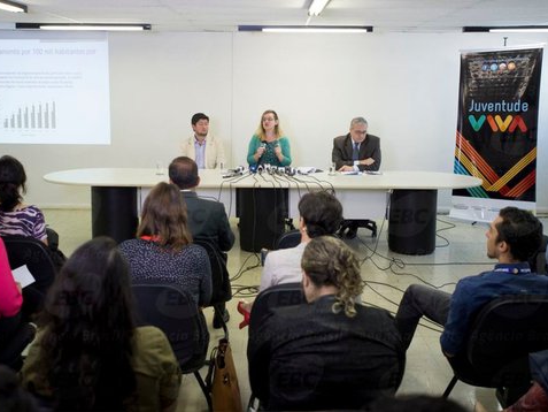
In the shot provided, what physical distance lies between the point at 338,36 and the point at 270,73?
974 mm

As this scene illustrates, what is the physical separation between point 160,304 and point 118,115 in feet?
17.9

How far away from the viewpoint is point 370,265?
15.9ft

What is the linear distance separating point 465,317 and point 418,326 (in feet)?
4.67

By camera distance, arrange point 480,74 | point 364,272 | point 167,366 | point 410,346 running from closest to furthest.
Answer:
point 167,366, point 410,346, point 364,272, point 480,74

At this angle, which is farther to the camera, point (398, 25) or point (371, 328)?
point (398, 25)

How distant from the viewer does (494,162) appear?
6427 mm

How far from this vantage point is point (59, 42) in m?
6.80

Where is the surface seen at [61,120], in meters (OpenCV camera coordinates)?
(-2.76, -1.11, 6.98)

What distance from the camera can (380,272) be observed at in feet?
15.2

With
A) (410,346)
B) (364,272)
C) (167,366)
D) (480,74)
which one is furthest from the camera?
(480,74)

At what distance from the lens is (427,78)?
22.8 feet

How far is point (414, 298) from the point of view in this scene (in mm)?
2670

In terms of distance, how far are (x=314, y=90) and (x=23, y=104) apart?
12.3 ft

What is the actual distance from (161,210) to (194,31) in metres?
5.01

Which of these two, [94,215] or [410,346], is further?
[94,215]

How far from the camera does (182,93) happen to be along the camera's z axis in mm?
6964

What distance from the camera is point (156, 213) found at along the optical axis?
234 cm

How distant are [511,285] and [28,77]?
6.53 m

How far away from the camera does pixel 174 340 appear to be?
7.09 feet

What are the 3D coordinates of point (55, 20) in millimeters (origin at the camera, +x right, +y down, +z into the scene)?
(-2600, -2210, 6397)

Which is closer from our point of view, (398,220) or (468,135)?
(398,220)

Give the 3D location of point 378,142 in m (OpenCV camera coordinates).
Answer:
(1.15, -0.70, 5.97)
